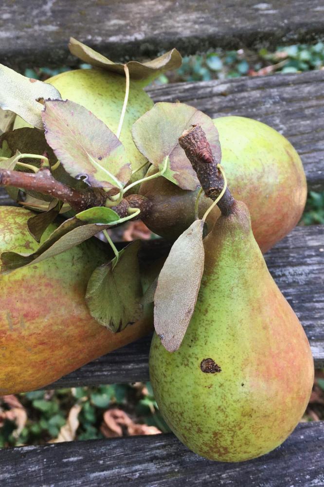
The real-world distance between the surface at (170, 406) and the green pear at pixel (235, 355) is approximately 0.040 metres.
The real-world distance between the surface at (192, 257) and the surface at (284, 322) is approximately 0.062 metres.
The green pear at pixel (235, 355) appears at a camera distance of 0.308 metres.
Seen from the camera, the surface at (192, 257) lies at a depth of 0.285 metres.
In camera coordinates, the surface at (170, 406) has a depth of 0.324 metres.
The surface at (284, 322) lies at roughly 0.321 metres from the camera.
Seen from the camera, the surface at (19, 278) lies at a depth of 0.307 metres.
